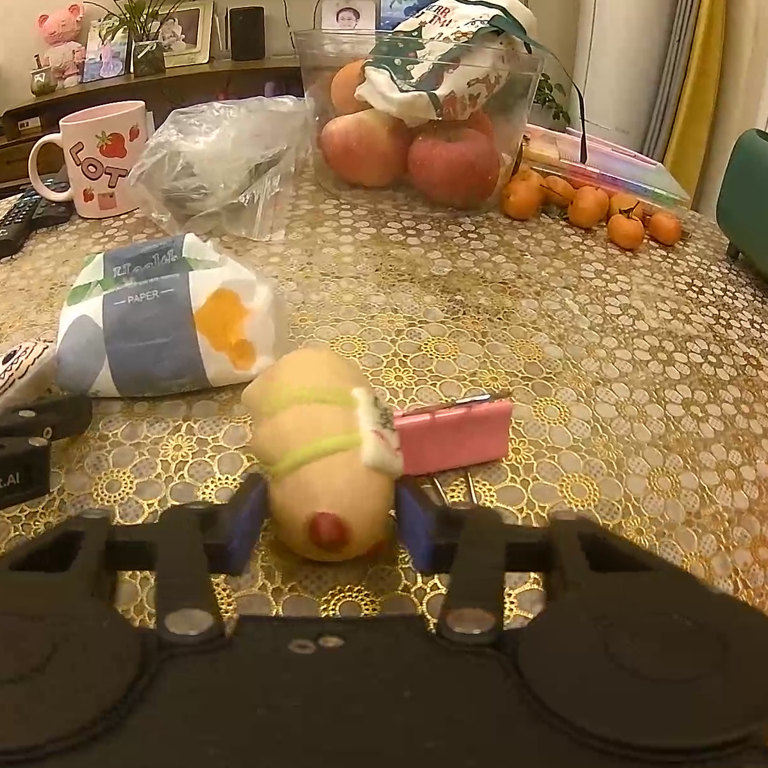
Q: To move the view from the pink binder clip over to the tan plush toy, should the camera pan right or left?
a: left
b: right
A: a
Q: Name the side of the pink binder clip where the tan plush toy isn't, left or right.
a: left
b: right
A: b
